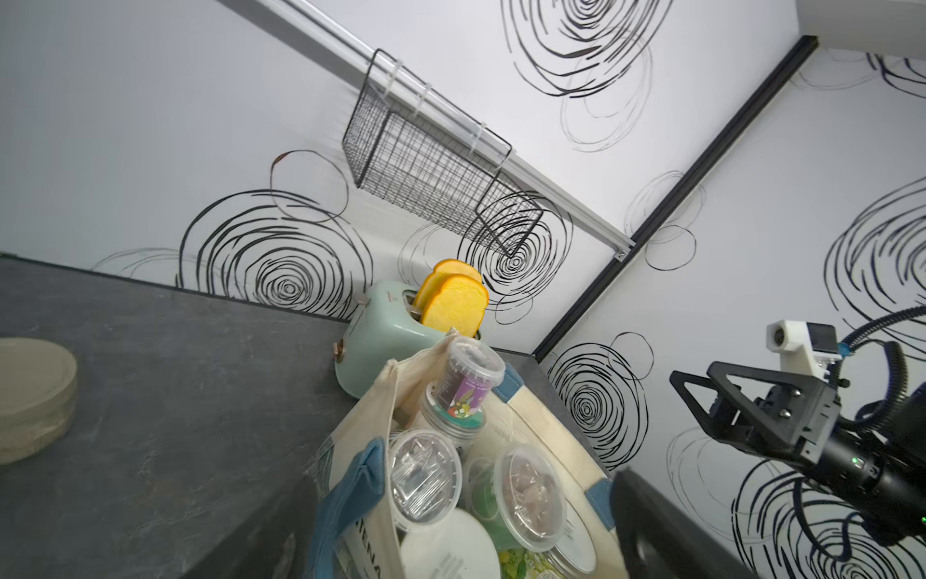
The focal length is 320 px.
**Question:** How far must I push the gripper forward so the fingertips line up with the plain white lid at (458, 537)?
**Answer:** About 0.091m, forward only.

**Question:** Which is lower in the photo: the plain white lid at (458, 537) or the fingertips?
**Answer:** In the photo, the plain white lid at (458, 537) appears lower than the fingertips.

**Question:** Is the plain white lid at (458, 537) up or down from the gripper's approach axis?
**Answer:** The gripper should go down.

